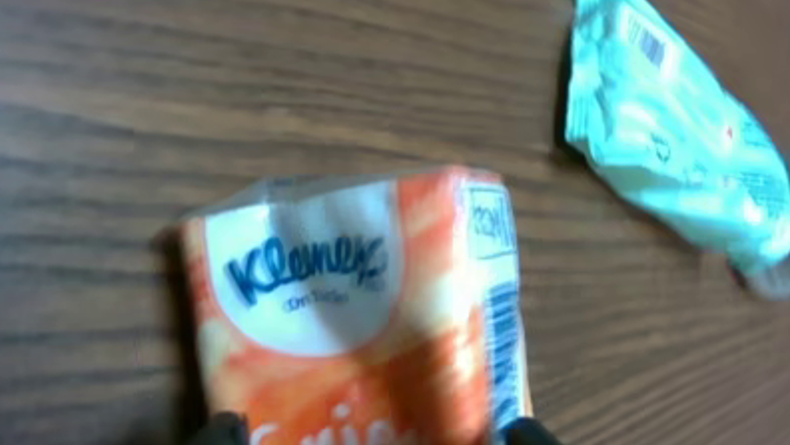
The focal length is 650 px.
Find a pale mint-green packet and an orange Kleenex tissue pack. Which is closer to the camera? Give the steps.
Pale mint-green packet: pixel (675, 144), depth ≈ 21.4 cm
Orange Kleenex tissue pack: pixel (356, 270), depth ≈ 9.5 cm
Compare the depths: 9.5 < 21.4
Closer: orange Kleenex tissue pack
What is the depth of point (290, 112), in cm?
14.3
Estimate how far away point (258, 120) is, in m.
0.137
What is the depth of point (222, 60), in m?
0.133
